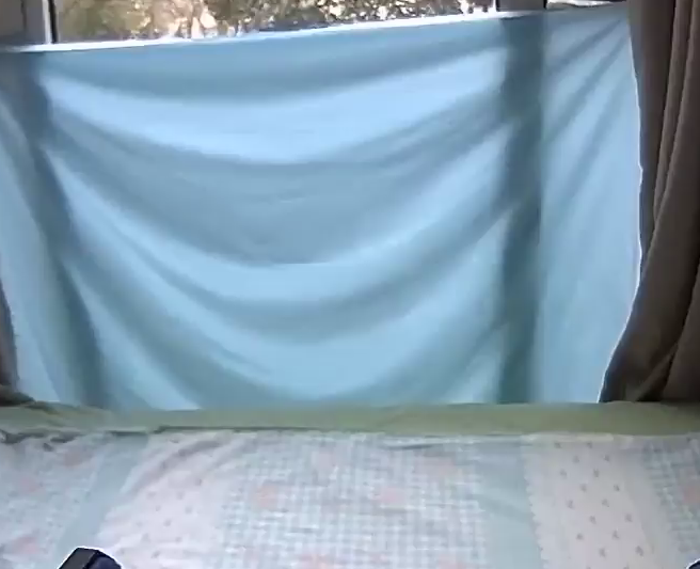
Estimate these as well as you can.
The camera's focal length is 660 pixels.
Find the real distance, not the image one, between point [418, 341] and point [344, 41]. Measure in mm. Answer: Straight line: 571 mm.
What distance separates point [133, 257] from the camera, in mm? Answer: Around 1257 mm.
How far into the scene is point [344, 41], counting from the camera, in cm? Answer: 107.2 cm, roughly.
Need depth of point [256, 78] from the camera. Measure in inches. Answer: 43.7 in from the camera.
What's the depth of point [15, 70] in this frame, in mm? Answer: I'd estimate 1140 mm.
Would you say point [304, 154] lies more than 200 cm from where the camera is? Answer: No.
